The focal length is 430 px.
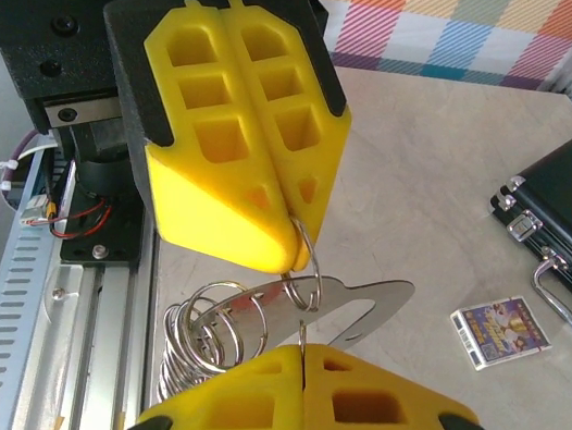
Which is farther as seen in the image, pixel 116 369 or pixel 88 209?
pixel 88 209

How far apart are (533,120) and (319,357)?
2.518 feet

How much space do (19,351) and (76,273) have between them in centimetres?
7.7

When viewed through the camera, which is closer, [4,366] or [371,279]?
[4,366]

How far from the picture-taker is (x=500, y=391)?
412 millimetres

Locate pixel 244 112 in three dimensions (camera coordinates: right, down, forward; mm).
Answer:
(-9, -23, 95)

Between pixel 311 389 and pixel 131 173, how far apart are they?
0.36 m

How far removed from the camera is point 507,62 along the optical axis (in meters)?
0.78

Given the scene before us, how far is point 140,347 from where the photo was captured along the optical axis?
371 mm

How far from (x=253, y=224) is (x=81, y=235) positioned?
37.0 centimetres

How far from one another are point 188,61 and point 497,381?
1.447 ft

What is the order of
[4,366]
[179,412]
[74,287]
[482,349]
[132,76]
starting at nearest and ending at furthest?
[179,412] → [132,76] → [4,366] → [74,287] → [482,349]

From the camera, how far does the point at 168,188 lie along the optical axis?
9.3 centimetres

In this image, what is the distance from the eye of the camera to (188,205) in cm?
9.4

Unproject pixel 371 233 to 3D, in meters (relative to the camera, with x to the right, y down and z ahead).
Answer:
(0.099, 0.021, 0.493)

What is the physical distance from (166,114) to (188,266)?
1.141ft

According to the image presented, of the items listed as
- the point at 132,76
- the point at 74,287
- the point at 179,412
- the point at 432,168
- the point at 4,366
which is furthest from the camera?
the point at 432,168

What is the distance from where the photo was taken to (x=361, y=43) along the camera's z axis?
0.71 m

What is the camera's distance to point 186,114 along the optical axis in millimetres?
91

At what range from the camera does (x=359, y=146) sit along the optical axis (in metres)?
0.57

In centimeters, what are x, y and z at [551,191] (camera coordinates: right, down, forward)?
(32.2, -2.9, 50.6)

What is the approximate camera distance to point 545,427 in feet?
1.31

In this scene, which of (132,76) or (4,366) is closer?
(132,76)
